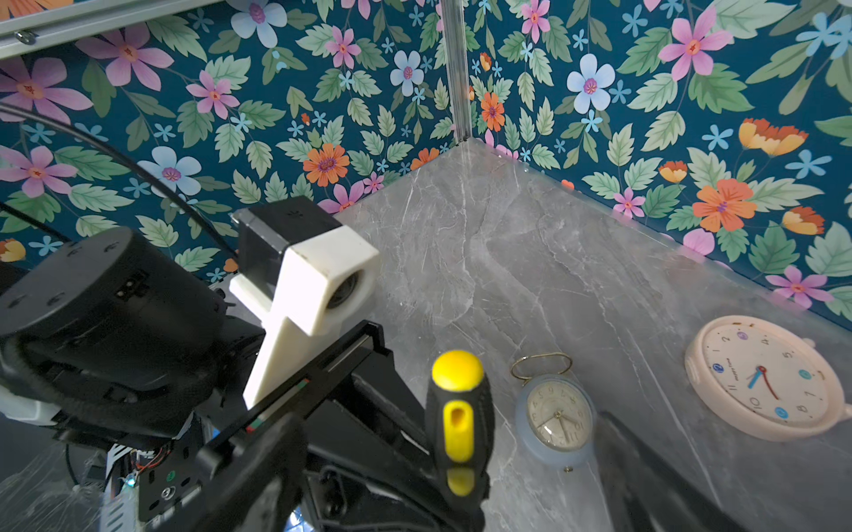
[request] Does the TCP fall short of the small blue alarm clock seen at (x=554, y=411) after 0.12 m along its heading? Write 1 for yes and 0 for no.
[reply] 1
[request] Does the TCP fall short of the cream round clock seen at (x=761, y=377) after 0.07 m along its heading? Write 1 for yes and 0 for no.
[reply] 1
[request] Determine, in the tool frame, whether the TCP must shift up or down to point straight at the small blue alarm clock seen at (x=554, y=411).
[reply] down
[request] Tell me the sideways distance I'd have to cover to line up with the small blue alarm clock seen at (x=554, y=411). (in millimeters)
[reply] 122 mm to the right
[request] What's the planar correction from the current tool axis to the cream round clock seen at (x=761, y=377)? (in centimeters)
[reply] 35 cm to the right, then 17 cm down
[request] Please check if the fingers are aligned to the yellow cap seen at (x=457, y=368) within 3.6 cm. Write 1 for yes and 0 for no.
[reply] 1
